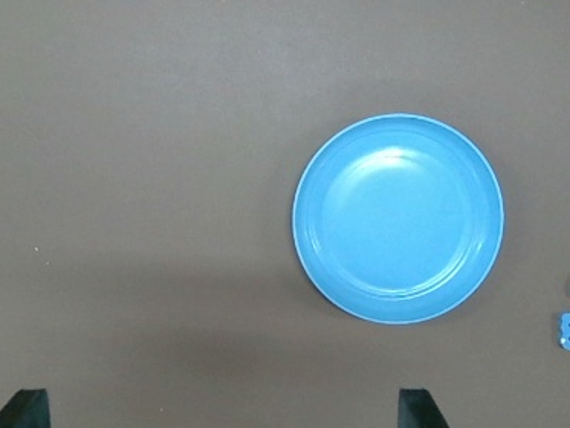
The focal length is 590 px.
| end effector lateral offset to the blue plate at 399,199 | Right: 0.140 m. |
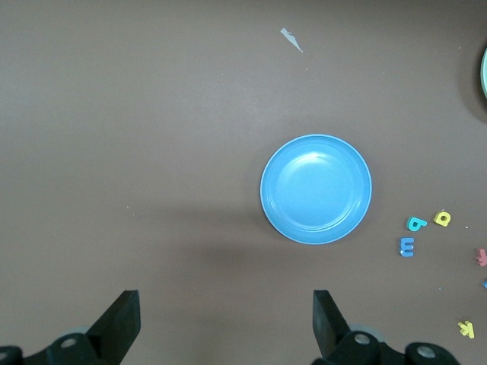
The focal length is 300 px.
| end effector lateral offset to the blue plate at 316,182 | Right: 0.138 m. |
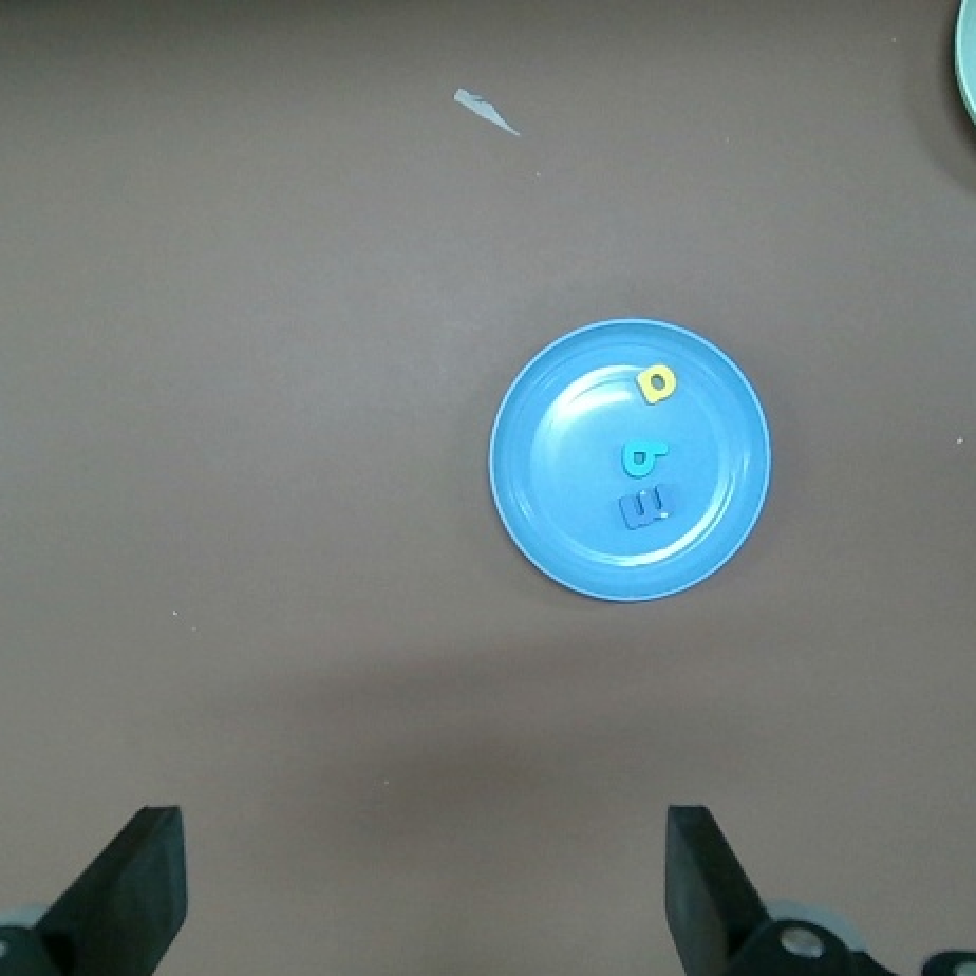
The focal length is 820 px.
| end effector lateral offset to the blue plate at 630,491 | Right: 0.117 m. |
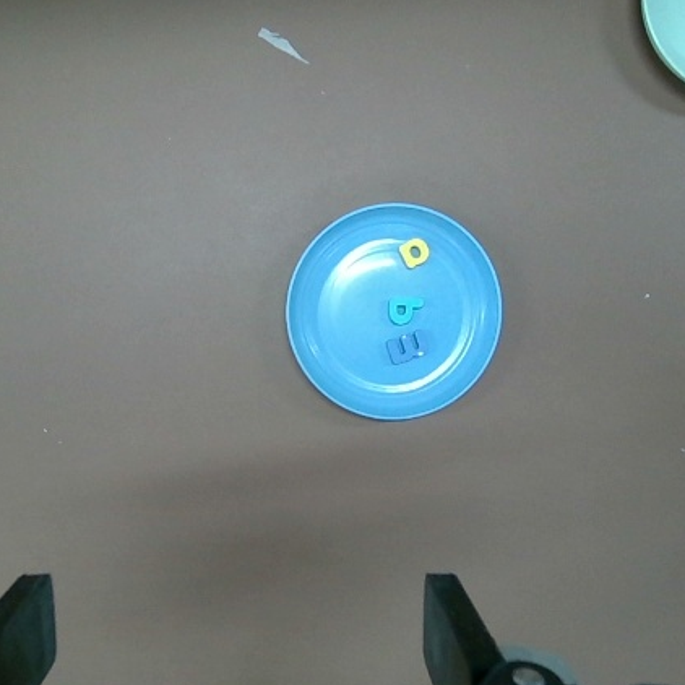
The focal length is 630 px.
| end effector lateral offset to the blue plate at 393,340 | Right: 0.115 m. |
